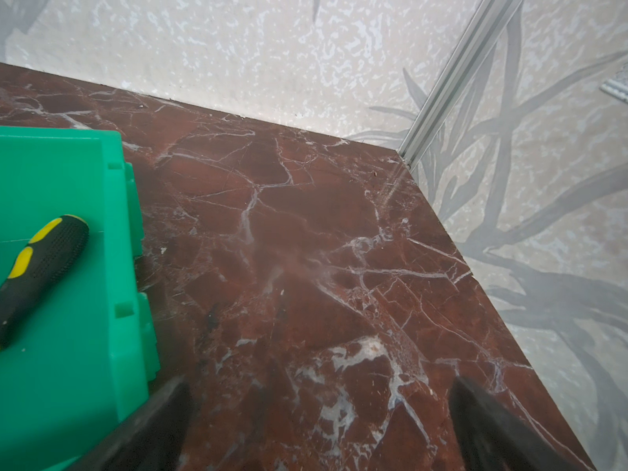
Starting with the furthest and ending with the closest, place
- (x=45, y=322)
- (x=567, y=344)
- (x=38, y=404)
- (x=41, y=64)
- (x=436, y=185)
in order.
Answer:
(x=436, y=185) > (x=41, y=64) > (x=567, y=344) > (x=45, y=322) > (x=38, y=404)

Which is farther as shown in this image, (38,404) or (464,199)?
(464,199)

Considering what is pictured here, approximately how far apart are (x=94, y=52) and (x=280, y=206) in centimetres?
31.0

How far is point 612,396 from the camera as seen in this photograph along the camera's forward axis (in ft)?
0.83

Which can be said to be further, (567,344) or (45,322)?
(567,344)

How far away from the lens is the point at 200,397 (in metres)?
0.16

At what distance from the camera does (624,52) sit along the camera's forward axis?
0.26m

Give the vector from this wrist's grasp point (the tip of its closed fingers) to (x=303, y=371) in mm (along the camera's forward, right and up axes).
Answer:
(98, -8, -41)

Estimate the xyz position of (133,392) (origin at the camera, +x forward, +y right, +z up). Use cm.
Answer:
(10.4, -7.0, -5.7)

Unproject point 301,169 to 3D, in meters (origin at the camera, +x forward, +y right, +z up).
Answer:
(0.351, -0.016, 0.081)

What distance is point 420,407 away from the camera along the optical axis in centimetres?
20.1

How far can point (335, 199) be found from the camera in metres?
0.34

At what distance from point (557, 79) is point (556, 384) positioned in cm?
33.3

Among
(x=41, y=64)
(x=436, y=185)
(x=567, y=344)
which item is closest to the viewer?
(x=567, y=344)

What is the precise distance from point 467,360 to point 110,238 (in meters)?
0.28

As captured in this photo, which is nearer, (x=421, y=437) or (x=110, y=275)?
(x=110, y=275)

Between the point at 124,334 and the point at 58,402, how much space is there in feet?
0.29

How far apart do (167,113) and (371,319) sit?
33.3 centimetres

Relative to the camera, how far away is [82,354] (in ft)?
0.52

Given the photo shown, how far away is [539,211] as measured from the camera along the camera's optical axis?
0.32 metres

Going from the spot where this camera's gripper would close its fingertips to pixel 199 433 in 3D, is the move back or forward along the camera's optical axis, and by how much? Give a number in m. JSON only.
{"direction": "forward", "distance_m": 0.059}

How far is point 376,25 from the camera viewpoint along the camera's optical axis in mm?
380

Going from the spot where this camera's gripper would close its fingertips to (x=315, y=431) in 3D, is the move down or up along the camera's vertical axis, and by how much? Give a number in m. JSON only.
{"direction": "down", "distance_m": 0.068}

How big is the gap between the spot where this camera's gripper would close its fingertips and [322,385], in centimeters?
10.8

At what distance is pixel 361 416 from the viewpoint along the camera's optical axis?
18.5cm

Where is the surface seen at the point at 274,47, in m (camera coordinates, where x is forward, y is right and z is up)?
(0.376, -0.056, 0.248)

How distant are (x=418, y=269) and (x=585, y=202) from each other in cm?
18.9
